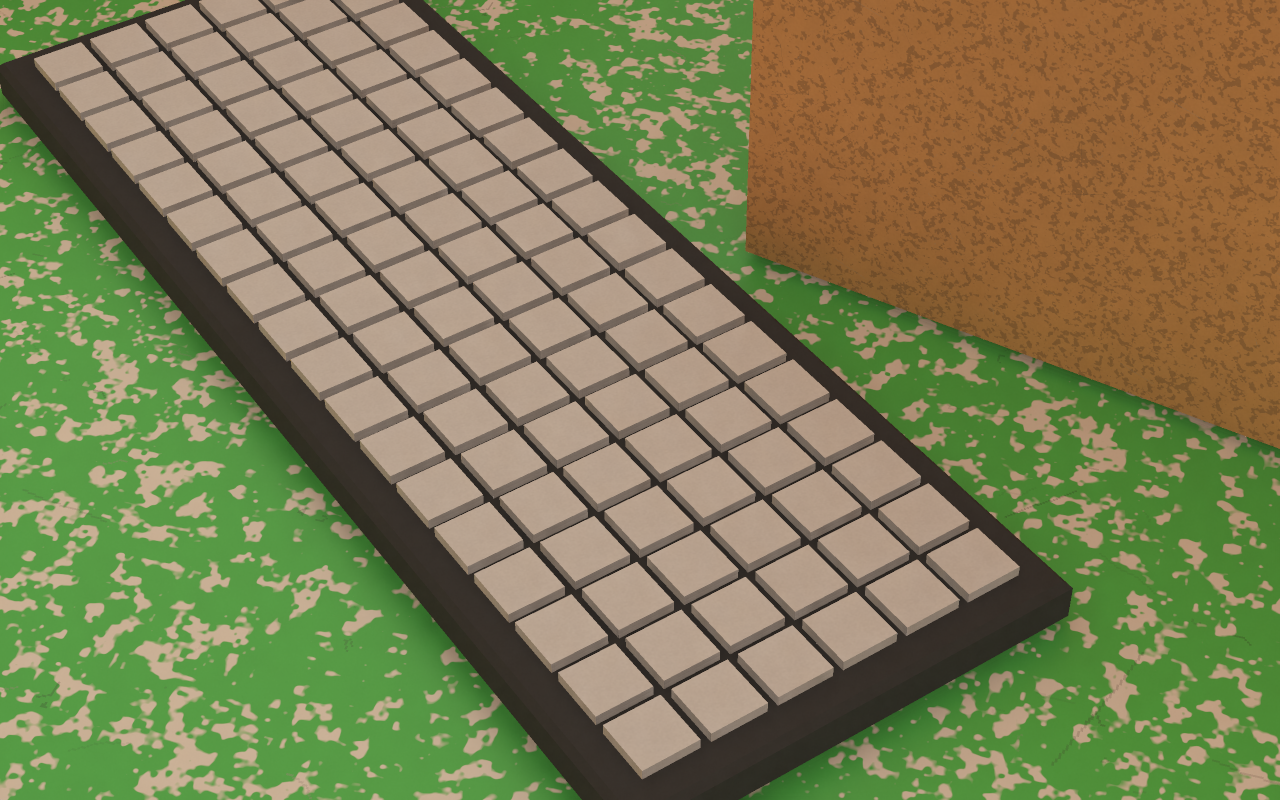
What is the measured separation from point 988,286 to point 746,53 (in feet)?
0.517

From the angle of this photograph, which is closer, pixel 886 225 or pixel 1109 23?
pixel 1109 23

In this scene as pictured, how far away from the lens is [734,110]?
74.0 centimetres

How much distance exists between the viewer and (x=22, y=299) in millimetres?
674

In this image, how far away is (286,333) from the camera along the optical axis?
2.089 feet

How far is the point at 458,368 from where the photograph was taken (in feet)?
2.068

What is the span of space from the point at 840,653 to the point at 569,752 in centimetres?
6.8

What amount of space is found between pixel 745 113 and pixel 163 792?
0.991 ft

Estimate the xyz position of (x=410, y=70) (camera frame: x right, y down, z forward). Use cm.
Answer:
(-7.1, -10.3, 73.1)

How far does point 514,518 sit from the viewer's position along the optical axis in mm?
587

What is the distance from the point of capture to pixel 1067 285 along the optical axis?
62.7 cm

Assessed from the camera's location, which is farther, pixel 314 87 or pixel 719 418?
pixel 314 87

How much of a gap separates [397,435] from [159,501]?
66mm

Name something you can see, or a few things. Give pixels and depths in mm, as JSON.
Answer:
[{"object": "keyboard", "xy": [534, 392], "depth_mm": 619}]

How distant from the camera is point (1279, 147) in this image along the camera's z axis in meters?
0.566

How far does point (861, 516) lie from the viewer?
1.932 feet

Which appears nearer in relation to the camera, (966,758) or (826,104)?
(966,758)

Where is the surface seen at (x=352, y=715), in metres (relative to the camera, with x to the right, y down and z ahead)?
(-0.069, 0.075, 0.561)
